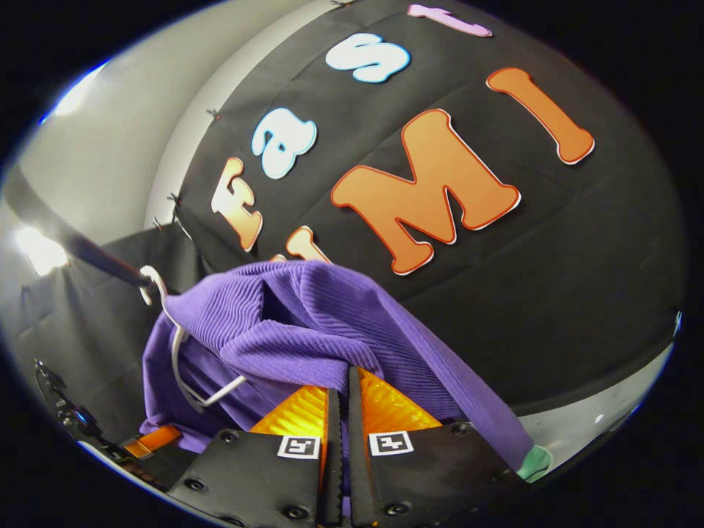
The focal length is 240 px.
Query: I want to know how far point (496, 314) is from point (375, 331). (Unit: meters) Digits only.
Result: 0.546
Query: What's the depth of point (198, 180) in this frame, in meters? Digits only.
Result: 0.676
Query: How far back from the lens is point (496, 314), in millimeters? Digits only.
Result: 519
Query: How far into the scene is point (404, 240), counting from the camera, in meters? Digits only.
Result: 0.519
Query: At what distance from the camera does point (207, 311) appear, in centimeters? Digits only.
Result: 13.4
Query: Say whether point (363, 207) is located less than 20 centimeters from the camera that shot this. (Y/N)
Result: N
